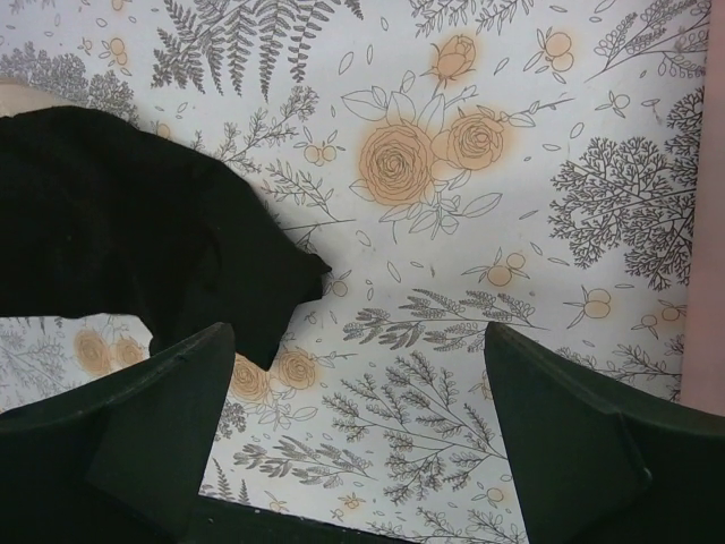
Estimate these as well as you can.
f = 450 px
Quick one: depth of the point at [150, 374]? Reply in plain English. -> It's roughly 3.8 in from the lens.
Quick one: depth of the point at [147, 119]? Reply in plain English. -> It's roughly 11.0 in from the lens.
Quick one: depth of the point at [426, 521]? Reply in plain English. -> It's roughly 10.9 in from the lens.
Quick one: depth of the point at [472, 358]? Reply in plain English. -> It's roughly 9.4 in from the lens.
